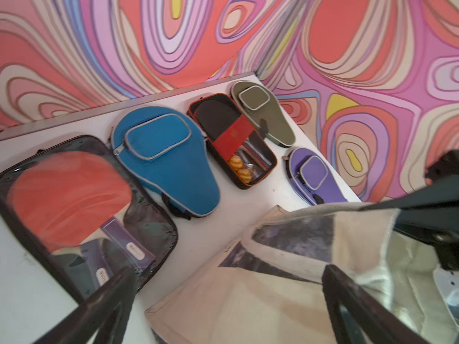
- remaining stroke from the jaw tips to the blue case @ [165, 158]: 334 millimeters
- the red-paddle pack ahead of fingertips along the tool axis: 199 millimeters
- the blue case sideways distance from gripper: Left: 138 millimeters
